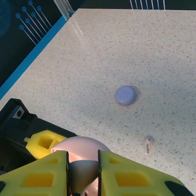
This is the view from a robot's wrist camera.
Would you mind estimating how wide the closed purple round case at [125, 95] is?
about 5.0 centimeters
